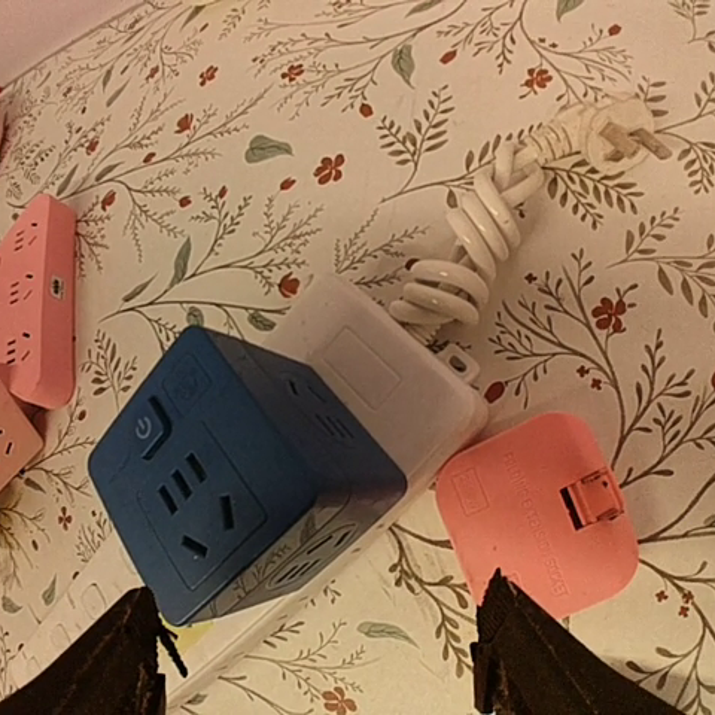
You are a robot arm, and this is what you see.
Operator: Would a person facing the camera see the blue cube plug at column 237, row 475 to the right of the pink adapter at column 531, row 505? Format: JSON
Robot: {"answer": "yes"}
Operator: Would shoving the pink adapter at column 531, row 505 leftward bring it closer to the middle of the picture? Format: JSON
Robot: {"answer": "yes"}
